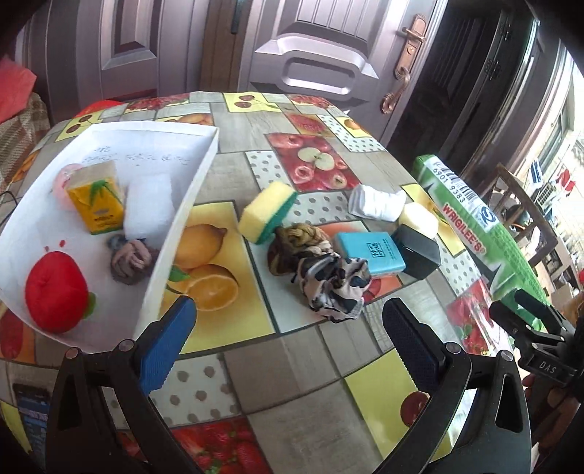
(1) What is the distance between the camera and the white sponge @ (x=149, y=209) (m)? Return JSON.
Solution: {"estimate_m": 0.180}
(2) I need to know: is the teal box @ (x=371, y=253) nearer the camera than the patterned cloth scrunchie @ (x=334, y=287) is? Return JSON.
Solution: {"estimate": false}
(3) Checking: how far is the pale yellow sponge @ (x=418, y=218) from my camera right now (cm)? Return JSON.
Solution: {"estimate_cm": 28.5}
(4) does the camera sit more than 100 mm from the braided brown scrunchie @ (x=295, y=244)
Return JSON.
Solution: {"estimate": true}
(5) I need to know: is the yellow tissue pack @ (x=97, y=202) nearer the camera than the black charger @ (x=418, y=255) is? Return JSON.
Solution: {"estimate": true}
